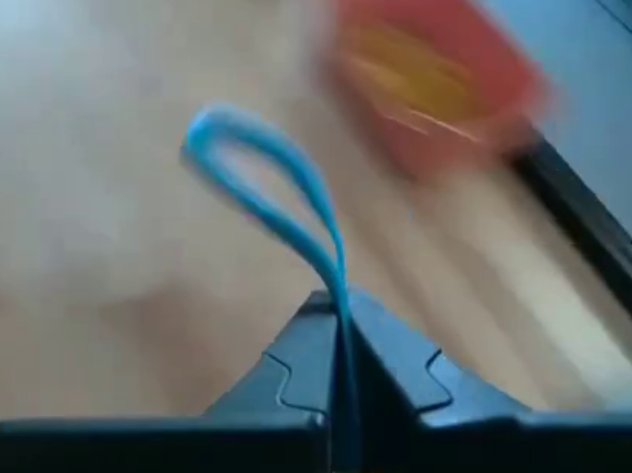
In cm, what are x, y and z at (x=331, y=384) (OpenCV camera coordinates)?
(0.2, 2.0, 6.7)

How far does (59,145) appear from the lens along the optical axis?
256 millimetres

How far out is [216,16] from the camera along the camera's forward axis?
340mm

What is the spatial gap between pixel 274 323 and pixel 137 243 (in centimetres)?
7.9

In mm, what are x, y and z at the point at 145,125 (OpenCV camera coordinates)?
(-97, -64, 279)

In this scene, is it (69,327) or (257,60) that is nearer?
(69,327)

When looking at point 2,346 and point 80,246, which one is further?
point 80,246

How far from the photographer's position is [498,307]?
29.7 centimetres

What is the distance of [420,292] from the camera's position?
28.5cm

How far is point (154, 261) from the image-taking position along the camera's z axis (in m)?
0.243

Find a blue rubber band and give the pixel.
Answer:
[272,180]

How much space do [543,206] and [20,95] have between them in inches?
13.18

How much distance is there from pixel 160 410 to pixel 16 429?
19.5 centimetres

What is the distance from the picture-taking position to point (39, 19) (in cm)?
29.1

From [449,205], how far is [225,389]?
0.602 feet

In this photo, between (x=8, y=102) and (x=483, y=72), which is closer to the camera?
(x=8, y=102)

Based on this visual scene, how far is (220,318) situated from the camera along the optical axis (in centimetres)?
24.0

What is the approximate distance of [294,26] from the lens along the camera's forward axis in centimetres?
36.1
